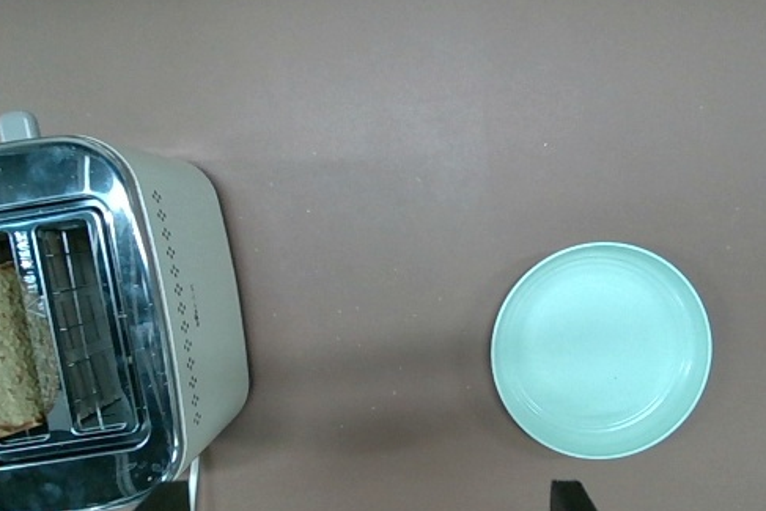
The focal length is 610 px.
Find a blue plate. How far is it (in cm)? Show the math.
Position in the image: (603, 343)
Edge pixels: (491, 350), (711, 350)
Apparent size = 711 - 491 = 220 px
Real size ≈ 20.0 cm
Distance = focal length × real size / apparent size = 610 × 20.0 / 220 = 55.5 cm
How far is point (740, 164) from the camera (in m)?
0.56
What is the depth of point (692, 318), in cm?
55.2
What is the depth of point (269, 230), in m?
0.57
